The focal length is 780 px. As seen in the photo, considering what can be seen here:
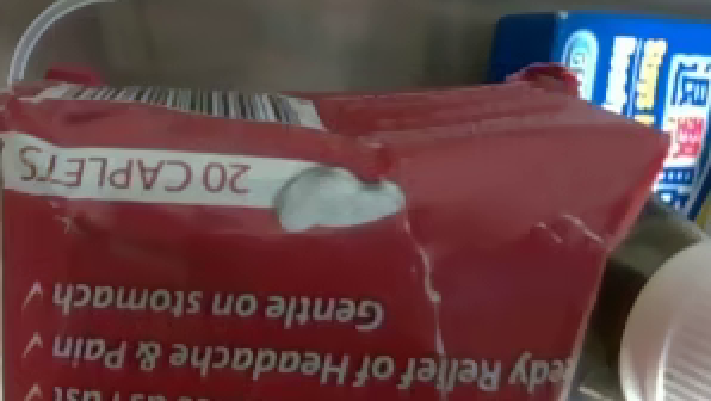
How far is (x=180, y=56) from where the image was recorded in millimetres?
172

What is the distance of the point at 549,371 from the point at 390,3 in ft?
0.420

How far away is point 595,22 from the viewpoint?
0.172 m

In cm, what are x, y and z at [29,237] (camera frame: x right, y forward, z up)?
(-3.0, 6.8, -0.3)

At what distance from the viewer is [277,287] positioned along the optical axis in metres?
0.072

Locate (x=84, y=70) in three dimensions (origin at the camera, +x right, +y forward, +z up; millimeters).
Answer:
(-58, 160, 28)

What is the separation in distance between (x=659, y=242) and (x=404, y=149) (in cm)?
6.0

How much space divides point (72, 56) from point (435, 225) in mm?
117

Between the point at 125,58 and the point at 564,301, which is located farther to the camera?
the point at 125,58

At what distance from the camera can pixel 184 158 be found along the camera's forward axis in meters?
0.070

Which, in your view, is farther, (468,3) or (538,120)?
(468,3)

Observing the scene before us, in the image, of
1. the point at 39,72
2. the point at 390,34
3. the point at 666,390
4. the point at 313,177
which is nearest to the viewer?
the point at 313,177

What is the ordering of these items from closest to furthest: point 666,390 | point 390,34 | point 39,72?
1. point 666,390
2. point 39,72
3. point 390,34

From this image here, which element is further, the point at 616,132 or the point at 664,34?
the point at 664,34

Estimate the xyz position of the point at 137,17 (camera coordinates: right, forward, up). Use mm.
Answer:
(-48, 166, 40)

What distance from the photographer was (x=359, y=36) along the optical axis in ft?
0.614

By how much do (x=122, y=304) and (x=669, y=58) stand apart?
0.484 feet

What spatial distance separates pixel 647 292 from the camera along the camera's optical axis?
110 mm

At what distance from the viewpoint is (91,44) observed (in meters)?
0.163

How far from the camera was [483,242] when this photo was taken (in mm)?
75

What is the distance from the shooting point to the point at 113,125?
70mm

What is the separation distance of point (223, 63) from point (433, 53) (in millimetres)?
53

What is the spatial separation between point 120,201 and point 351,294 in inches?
0.91
